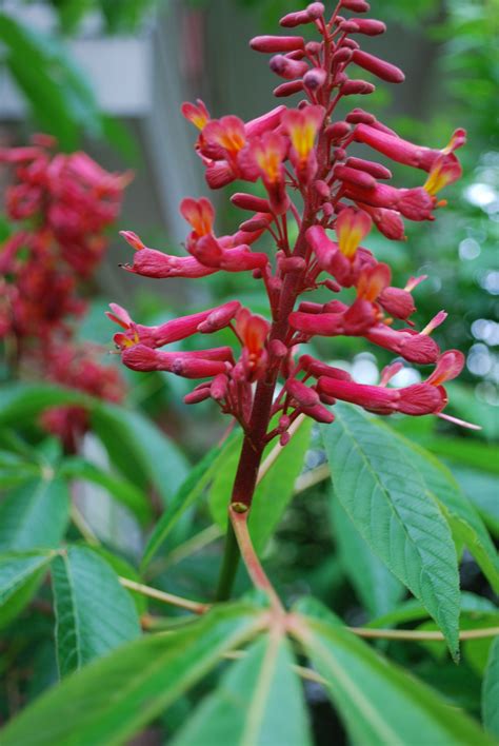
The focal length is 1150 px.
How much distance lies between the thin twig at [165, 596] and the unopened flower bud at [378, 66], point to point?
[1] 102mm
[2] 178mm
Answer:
[2] 178mm
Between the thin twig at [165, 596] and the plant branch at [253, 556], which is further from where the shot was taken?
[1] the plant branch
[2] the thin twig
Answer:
[2] the thin twig
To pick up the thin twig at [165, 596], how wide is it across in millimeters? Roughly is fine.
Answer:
3mm.
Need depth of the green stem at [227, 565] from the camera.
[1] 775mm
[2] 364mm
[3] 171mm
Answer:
[2] 364mm
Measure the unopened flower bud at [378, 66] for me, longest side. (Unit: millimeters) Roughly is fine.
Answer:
17mm.
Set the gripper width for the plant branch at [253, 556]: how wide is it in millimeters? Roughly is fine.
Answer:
4mm.
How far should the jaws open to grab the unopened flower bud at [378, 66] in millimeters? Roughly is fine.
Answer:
5mm.
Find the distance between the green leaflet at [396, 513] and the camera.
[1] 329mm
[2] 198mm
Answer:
[1] 329mm
